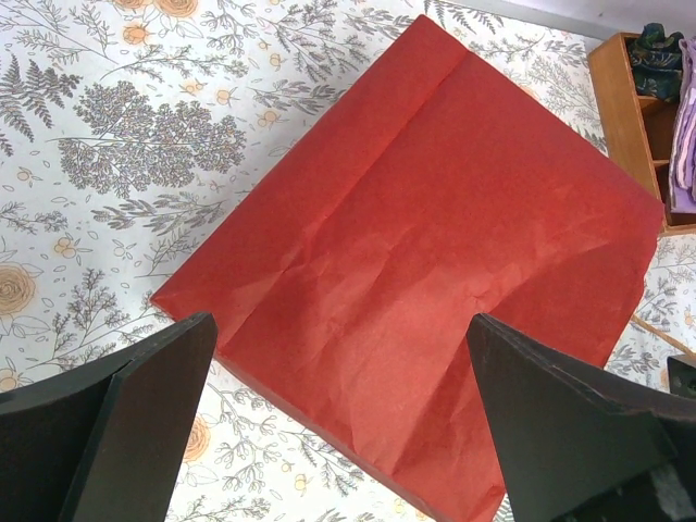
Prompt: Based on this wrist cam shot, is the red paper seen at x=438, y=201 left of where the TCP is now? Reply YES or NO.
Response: NO

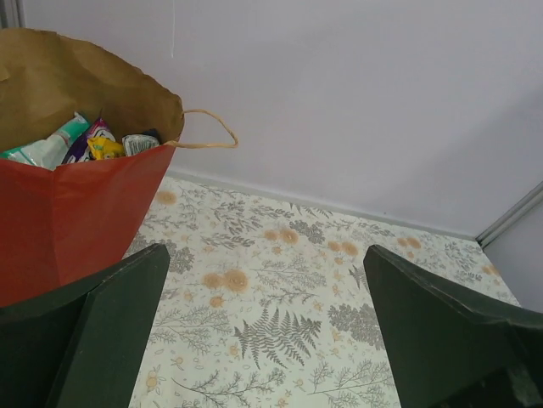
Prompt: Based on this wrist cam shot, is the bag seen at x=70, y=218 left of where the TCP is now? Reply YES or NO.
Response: YES

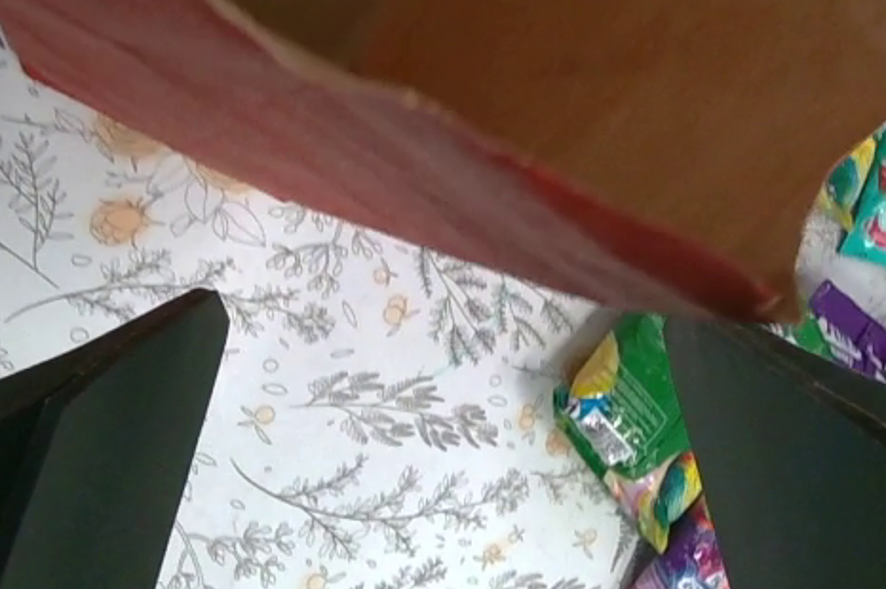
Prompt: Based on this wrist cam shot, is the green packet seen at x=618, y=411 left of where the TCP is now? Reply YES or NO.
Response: NO

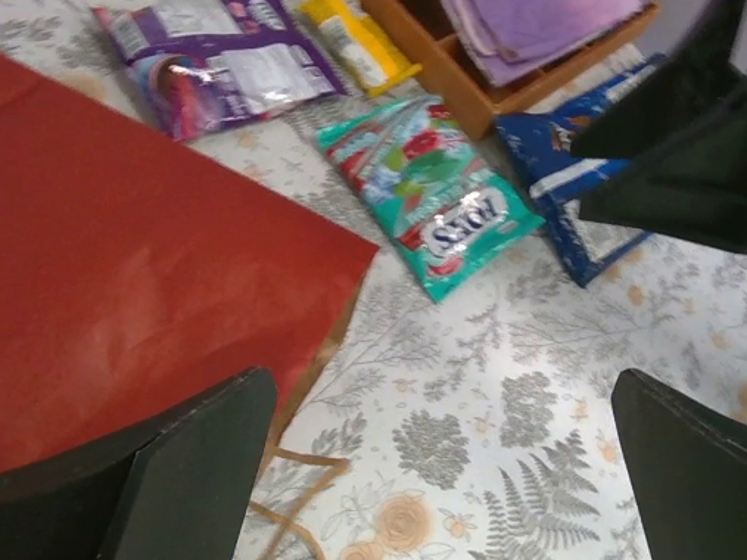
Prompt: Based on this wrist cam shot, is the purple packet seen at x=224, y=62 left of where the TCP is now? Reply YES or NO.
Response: YES

